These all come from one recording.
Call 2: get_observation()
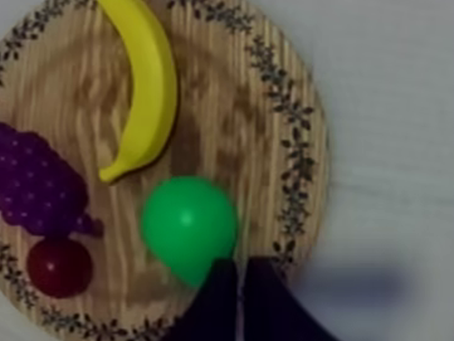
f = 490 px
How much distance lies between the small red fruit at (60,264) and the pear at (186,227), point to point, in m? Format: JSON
{"estimate_m": 0.113}
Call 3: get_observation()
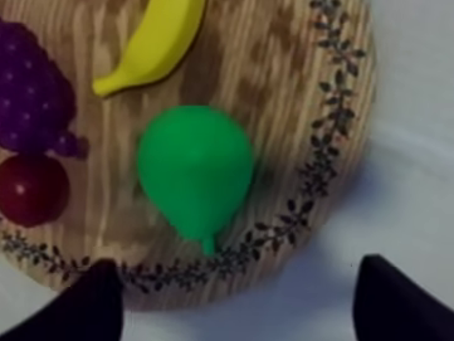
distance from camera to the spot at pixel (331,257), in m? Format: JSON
{"estimate_m": 0.327}
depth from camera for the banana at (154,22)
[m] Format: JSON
{"estimate_m": 0.290}
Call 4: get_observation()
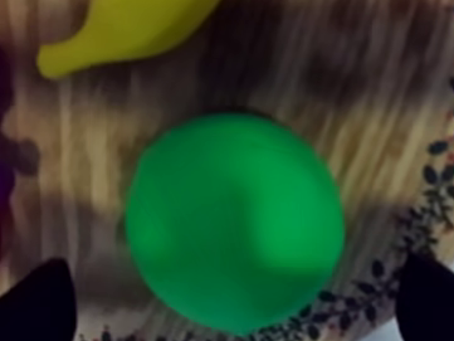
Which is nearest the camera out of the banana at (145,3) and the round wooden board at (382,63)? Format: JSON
{"estimate": "banana"}
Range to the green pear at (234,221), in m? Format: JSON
{"estimate_m": 0.136}
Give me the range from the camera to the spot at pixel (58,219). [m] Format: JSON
{"estimate_m": 0.200}
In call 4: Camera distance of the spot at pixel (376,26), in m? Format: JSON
{"estimate_m": 0.165}
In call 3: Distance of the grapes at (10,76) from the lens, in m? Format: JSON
{"estimate_m": 0.278}
